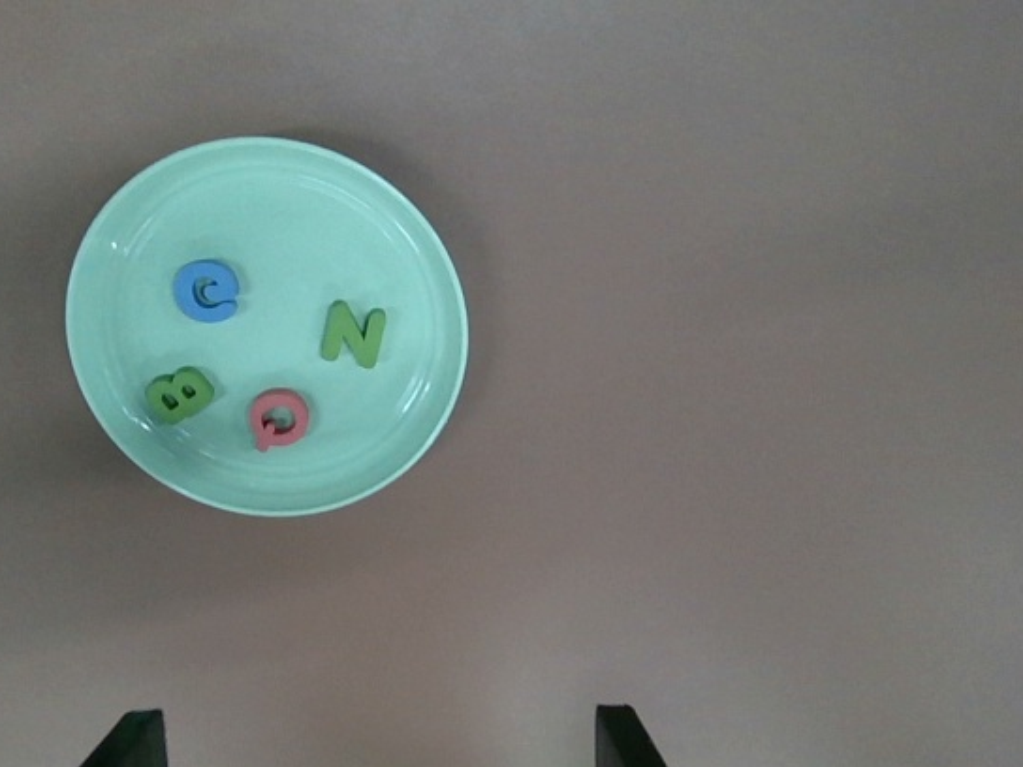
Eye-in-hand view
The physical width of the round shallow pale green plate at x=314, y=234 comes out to 19.5 cm.
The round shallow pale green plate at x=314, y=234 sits 36.3 cm from the camera.
